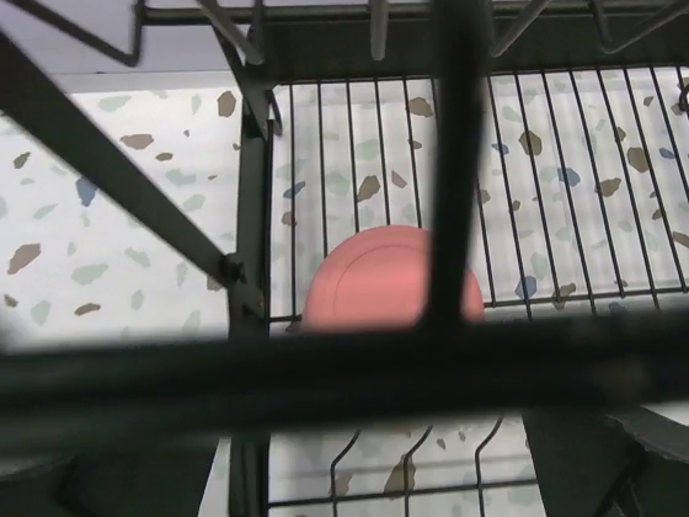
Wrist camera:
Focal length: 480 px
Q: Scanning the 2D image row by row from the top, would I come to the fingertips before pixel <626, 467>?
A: Yes.
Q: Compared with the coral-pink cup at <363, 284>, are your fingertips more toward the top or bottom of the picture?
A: Bottom.
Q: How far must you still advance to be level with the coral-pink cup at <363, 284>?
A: 14 mm.
